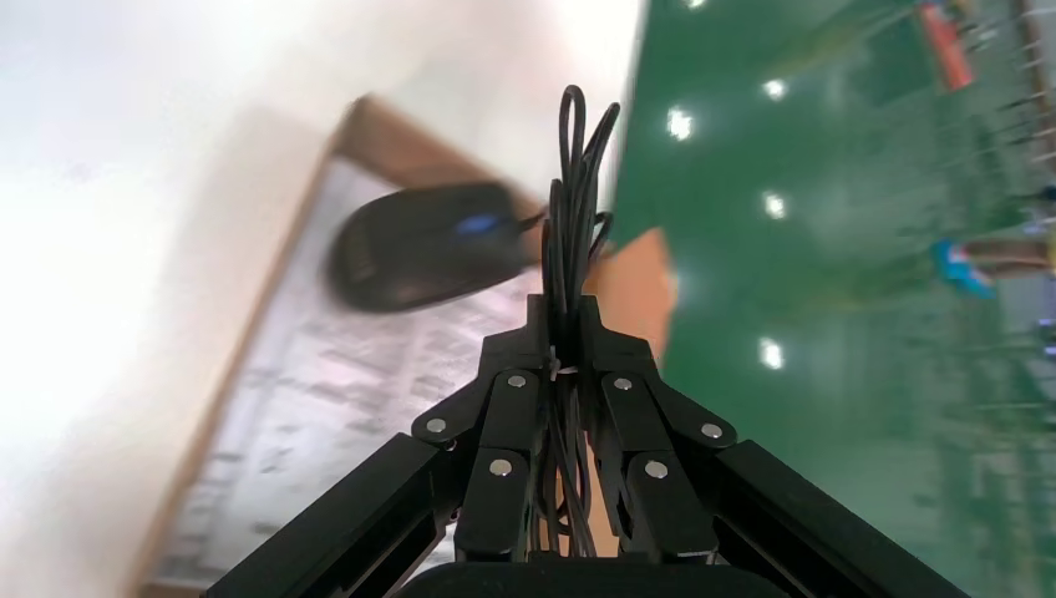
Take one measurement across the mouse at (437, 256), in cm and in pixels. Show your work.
Real size ≈ 6.0 cm
Edge pixels: (418, 189), (450, 299)
Apparent size = √((450 − 418)² + (299 − 189)²) = 115 px
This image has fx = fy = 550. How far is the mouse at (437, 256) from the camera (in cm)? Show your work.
Depth = focal length × real size ÷ apparent size = 550 × 6.0 ÷ 115 = 28.7 cm
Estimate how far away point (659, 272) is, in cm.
40.5
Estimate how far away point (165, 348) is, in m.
0.245
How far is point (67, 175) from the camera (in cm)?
23.8
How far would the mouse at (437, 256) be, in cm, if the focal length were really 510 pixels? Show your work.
Depth = focal length × real size ÷ apparent size = 510 × 6.0 ÷ 115 = 26.6 cm
